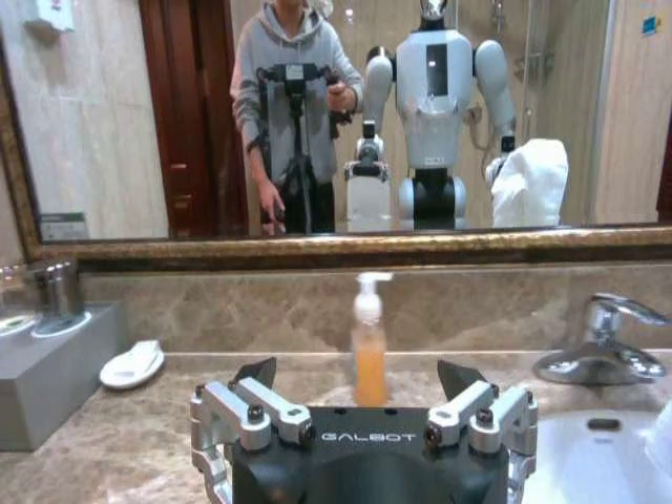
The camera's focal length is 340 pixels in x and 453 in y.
From the camera's point of view, how much farther is the dish at (132,362) than the soap bottle at (369,341)?
2.7 inches
Which one is deeper in the image, the spot at pixel (299,267) or the spot at pixel (424,454)?
the spot at pixel (299,267)
How far from the tap at (601,353) is the soap bottle at (369,341)?
11.1 inches
Who is nearer to the camera, the spot at pixel (130,446) or the spot at pixel (355,239)?
the spot at pixel (130,446)
